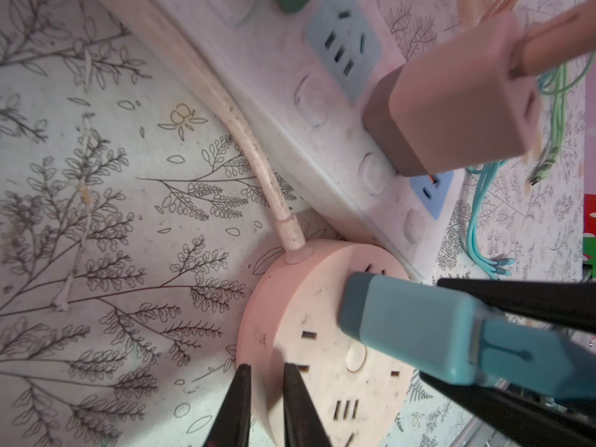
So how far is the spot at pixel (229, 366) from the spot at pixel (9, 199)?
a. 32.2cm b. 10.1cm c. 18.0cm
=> b
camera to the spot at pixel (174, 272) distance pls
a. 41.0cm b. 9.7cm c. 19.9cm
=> b
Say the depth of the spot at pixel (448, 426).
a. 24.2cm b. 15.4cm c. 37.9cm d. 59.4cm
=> a
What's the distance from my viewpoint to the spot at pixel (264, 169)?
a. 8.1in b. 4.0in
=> b
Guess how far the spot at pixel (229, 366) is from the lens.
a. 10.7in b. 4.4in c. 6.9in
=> b
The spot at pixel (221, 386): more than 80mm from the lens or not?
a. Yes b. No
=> a
